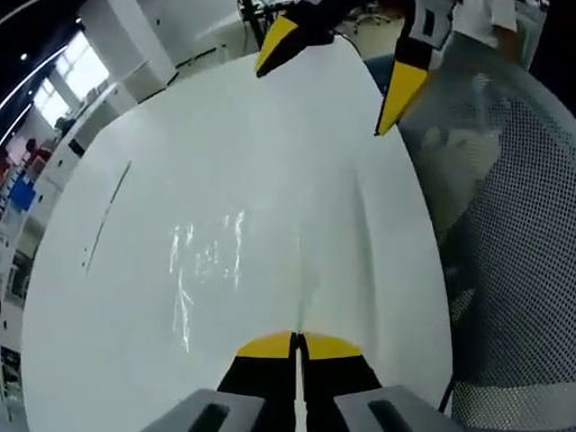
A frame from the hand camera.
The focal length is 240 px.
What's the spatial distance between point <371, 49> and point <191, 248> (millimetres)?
2882 millimeters.
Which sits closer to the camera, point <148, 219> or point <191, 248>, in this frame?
Point <191, 248>.
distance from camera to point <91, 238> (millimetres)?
394 millimeters.
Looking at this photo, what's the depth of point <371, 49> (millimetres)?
2116 millimeters.
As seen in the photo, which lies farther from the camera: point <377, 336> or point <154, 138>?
Point <154, 138>.
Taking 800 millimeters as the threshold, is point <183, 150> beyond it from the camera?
No.
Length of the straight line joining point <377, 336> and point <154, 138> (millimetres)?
621 millimeters.
